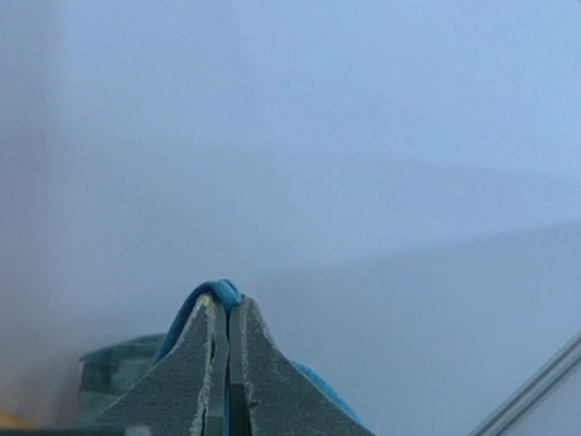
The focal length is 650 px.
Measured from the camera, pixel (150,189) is 820mm away.
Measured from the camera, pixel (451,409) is 1104mm away.
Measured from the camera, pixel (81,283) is 848mm away.
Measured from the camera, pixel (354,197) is 900mm away.
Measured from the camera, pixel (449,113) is 884mm away.
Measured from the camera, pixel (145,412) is 80mm away.
